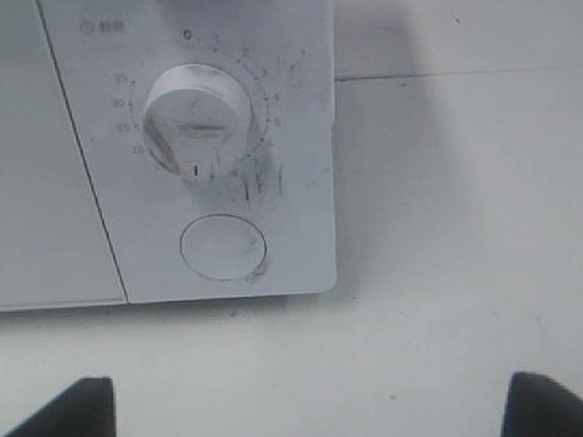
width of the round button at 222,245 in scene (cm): 3.5
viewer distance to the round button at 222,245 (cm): 28.2
